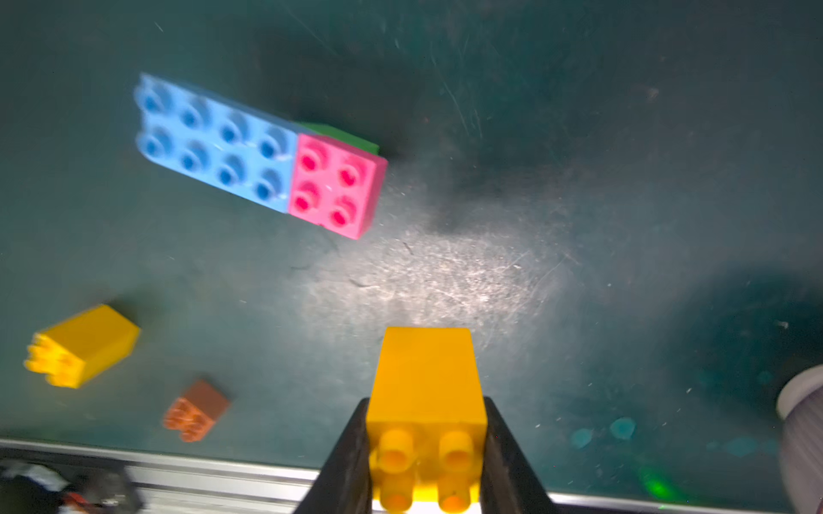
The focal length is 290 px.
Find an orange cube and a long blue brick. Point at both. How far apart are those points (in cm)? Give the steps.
Orange cube: pixel (196, 409), depth ≈ 23.1 cm
Long blue brick: pixel (213, 142), depth ≈ 11.5 cm
Offset in the image plane ≈ 18.5 cm
Depth offset = 23.1 - 11.5 = 11.6 cm
Distance = √(offset in the image plane² + depth offset²) = √(18.5² + 11.6²) = 21.8 cm
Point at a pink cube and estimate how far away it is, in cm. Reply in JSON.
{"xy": [336, 186], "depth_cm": 11.6}
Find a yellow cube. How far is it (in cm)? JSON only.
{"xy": [427, 378], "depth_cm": 8.9}
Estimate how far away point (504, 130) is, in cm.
15.5
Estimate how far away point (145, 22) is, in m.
0.165
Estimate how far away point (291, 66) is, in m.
0.160
